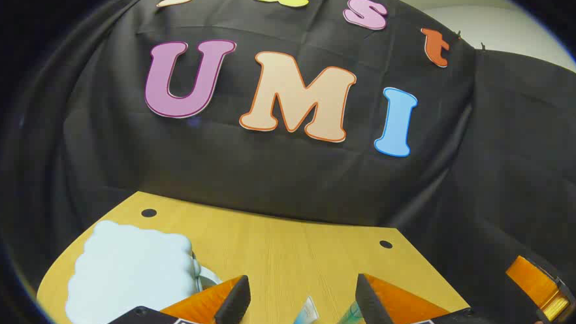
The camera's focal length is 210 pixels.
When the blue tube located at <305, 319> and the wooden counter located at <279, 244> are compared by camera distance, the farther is the wooden counter.
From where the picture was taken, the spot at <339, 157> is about 696 millimeters away.
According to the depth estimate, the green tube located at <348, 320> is 234 millimeters from the camera.
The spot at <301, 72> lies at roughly 603 millimeters from the camera.
